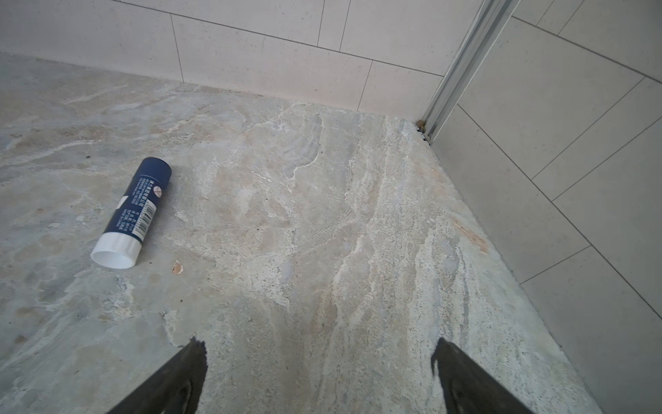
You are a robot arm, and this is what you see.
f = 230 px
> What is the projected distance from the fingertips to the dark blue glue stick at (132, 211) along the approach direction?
10.7 centimetres.
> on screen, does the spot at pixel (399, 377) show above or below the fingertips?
Below.
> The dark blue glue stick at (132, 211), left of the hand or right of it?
Left.
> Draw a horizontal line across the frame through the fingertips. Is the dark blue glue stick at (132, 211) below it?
No.
